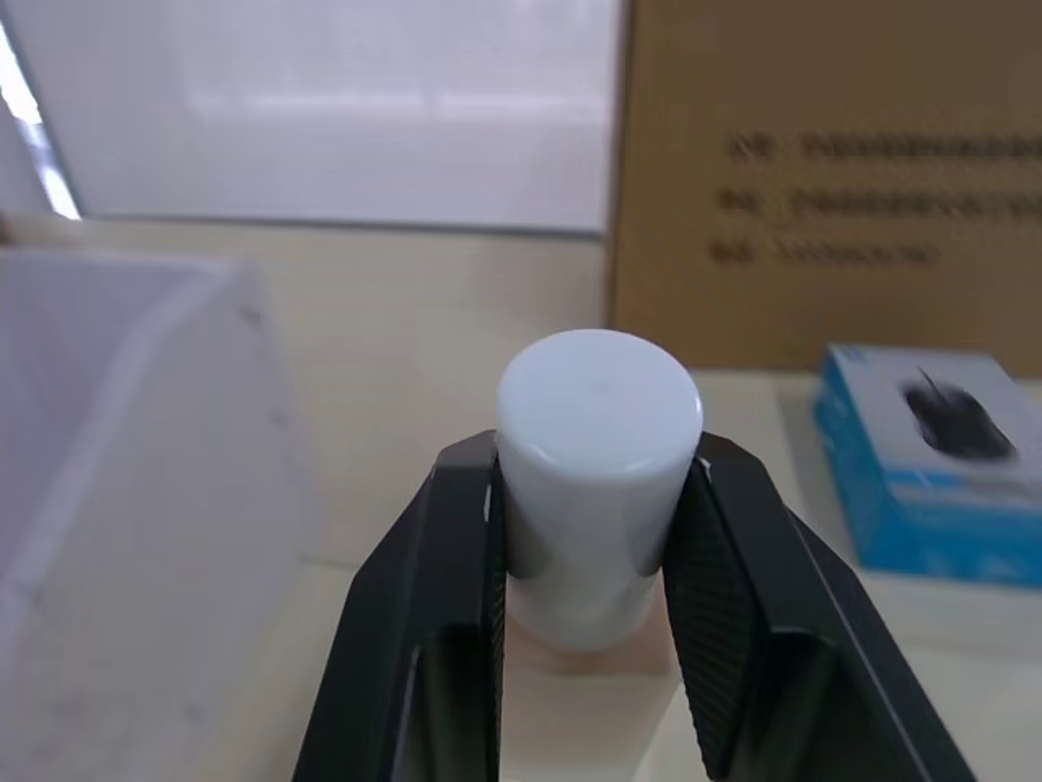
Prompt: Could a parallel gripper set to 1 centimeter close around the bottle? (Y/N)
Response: N

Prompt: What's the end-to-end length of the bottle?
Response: The longest side of the bottle is approximately 4.7 centimeters.

